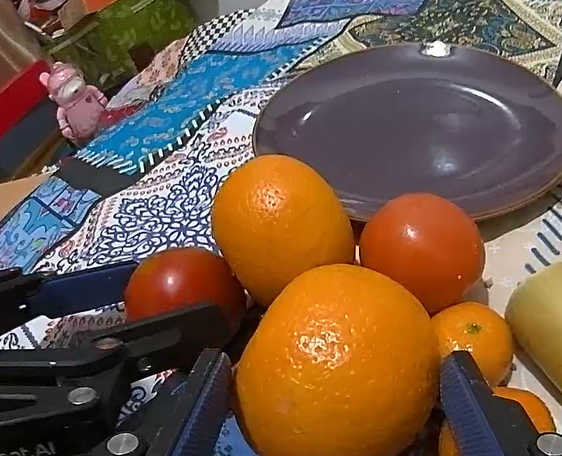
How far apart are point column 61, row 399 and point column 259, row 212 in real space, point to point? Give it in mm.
91

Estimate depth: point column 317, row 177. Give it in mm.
161

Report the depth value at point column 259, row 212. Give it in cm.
15.2

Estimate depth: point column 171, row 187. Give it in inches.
11.7

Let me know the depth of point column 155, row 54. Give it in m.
1.138

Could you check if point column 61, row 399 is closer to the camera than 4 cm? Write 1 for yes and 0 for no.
0

